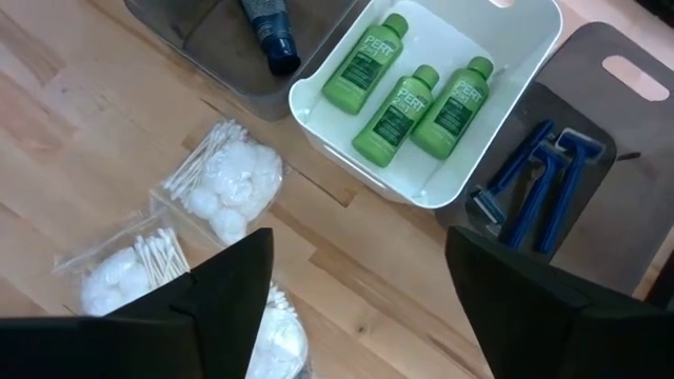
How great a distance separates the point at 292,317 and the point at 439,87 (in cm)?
24.3

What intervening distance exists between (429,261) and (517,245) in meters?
0.080

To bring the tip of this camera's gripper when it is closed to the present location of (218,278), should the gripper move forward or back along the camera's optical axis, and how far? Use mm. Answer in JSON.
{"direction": "back", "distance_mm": 37}

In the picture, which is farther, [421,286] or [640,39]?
[640,39]

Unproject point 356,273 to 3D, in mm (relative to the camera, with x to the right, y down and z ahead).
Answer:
(19, 76, 308)

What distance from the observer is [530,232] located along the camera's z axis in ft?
1.040

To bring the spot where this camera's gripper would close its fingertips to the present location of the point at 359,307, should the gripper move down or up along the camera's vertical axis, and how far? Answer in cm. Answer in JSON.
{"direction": "down", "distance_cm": 8.8}

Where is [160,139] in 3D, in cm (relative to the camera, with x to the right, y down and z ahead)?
(-15.8, -4.4, 31.0)

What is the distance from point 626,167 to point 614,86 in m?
0.086

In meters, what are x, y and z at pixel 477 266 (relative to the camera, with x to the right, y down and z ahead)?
(0.040, 0.022, 0.096)

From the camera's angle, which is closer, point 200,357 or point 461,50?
point 200,357

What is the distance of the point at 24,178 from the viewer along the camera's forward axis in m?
0.298

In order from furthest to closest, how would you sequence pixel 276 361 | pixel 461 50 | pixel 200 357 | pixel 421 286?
pixel 461 50
pixel 421 286
pixel 276 361
pixel 200 357

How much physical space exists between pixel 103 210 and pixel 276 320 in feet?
0.591

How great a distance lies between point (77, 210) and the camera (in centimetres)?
29.8

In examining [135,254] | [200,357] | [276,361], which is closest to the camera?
[200,357]

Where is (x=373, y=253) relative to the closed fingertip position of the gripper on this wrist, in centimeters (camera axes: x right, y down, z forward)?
(2.4, 4.1, 20.2)

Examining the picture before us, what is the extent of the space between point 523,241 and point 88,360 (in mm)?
345

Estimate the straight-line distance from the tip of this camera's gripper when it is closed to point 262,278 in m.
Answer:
0.034

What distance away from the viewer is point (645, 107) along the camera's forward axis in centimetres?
29.7

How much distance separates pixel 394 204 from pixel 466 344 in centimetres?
14.1

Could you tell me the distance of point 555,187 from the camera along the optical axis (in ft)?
1.044

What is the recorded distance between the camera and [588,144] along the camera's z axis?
317 millimetres

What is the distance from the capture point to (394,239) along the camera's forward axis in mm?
314

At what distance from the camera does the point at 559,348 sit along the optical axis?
67 millimetres

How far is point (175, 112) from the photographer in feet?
1.029
